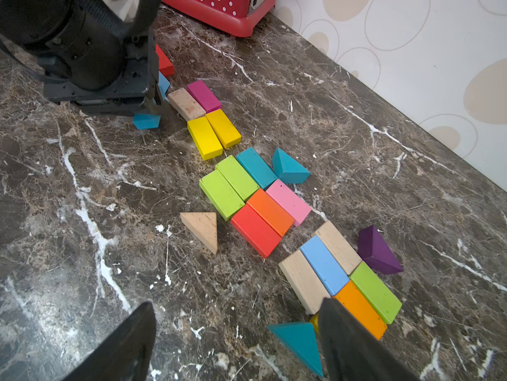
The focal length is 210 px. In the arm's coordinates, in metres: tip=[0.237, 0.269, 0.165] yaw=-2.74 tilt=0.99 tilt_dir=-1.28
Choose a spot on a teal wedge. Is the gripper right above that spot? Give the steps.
Teal wedge: at (298, 343)
Spot straight below the gripper: (214, 315)
Offset right in the picture ≈ 0.078 m
Offset up in the picture ≈ -0.020 m
Picture right, in the arm's axes = (cos(yaw), sin(yaw)) = (cos(-2.74), sin(-2.74)) = (-0.920, -0.391)
Picture up, in the arm's axes = (-sin(yaw), cos(yaw)) = (0.391, -0.920)
Move = offset right * picture right + offset up * picture up = 0.078 * (-0.920, -0.391) + (-0.020) * (0.391, -0.920) = (-0.080, -0.012) m
Goal = tip + move = (0.237, 0.269) + (-0.080, -0.012) = (0.157, 0.257) m
Length of the move = sqrt((-0.080)^2 + (-0.012)^2) = 0.081 m
Lined up (within 0.02 m)? 0.081 >= 0.02, so no
